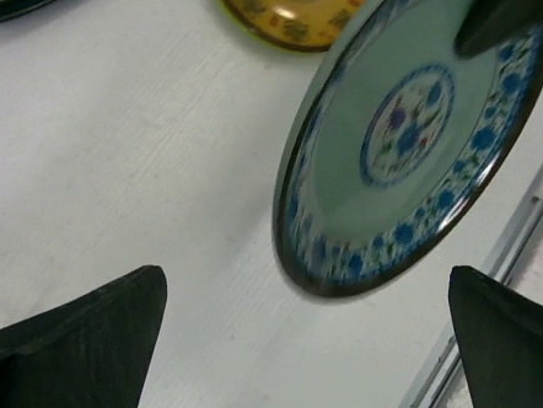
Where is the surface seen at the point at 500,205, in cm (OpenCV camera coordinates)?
(22.0, 0.2, 44.0)

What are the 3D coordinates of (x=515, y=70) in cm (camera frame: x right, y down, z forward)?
(10.4, -5.7, 19.7)

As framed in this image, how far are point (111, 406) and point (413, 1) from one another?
0.450ft

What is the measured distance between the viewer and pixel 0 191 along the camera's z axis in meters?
0.35

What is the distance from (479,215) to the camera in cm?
43.4

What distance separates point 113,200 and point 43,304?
87mm

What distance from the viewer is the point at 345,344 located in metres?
0.40

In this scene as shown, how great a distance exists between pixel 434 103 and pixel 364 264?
7.1 cm

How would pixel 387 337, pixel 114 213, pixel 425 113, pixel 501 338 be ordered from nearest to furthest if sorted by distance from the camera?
pixel 501 338
pixel 425 113
pixel 114 213
pixel 387 337

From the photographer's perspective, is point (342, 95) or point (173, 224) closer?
point (342, 95)

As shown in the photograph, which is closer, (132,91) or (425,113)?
(425,113)

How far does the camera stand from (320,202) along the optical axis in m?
0.17

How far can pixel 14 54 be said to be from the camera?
1.177ft

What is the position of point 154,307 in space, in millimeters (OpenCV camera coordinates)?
(-35, 31, 147)

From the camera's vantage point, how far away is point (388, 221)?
0.20 m

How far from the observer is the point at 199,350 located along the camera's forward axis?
0.38m

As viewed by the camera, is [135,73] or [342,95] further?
[135,73]

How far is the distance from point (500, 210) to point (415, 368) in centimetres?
17.0

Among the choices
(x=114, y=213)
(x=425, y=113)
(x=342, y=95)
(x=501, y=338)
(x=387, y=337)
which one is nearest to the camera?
(x=501, y=338)

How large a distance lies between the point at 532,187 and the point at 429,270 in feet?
0.46

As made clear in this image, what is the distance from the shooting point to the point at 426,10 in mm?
149

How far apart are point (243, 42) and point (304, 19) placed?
5.2 cm

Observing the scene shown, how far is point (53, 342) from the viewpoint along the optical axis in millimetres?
94
